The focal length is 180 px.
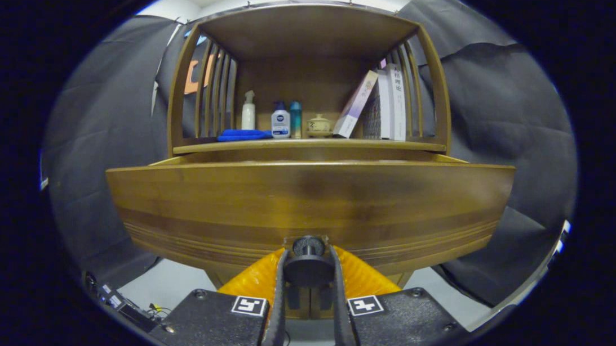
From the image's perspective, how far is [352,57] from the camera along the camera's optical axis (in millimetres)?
546

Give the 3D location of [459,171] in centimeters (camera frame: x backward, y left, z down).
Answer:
(-12.7, -13.8, -0.4)

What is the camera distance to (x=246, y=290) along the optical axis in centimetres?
7.6

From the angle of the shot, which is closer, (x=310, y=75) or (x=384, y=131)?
(x=384, y=131)

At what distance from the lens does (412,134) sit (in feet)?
1.371

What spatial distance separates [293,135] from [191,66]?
947 mm

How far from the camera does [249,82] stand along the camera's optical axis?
0.576 m

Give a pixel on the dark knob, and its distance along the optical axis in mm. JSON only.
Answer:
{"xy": [309, 247], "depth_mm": 122}

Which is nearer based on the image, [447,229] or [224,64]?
[447,229]

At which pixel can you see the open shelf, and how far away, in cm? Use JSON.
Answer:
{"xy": [306, 144], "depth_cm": 29.0}

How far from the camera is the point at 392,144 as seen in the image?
0.288 m

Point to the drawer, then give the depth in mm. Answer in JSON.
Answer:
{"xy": [306, 198], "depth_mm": 134}

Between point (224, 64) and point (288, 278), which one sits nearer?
point (288, 278)

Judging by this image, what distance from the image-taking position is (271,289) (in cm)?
8.0

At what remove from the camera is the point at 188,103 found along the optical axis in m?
0.848

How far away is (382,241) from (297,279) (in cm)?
8.6

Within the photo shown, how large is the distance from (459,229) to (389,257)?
95 mm

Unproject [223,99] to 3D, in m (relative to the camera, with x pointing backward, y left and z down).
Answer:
(-0.491, 0.263, -0.266)

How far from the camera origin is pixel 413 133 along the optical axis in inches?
16.17

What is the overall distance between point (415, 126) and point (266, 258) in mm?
465
